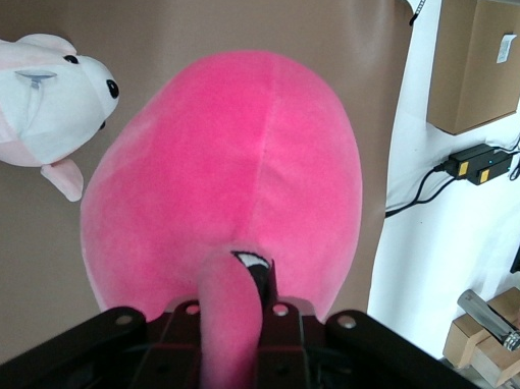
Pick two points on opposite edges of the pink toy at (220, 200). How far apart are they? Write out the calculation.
True span ≈ 12.2 cm
Edges: (126, 126), (337, 292)
Apparent span = √((337 - 126)² + (292 - 126)²) = 268 px
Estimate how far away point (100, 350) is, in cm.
10.2
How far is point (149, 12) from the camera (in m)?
0.438
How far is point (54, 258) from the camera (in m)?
0.509
